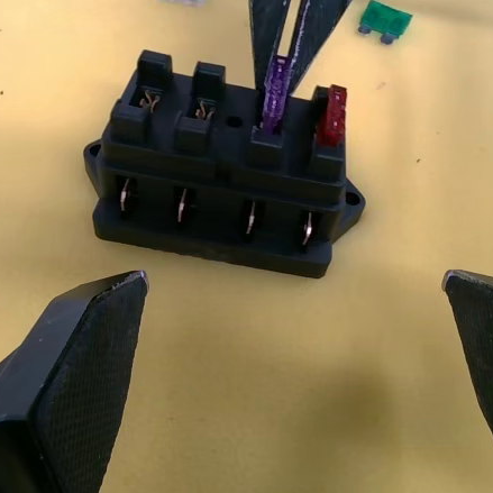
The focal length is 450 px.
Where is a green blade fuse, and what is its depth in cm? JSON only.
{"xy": [384, 19], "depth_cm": 18.6}
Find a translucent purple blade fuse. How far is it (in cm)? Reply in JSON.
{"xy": [276, 93], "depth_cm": 11.5}
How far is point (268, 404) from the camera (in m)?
0.109
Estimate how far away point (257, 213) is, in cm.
11.9
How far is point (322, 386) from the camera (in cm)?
11.2
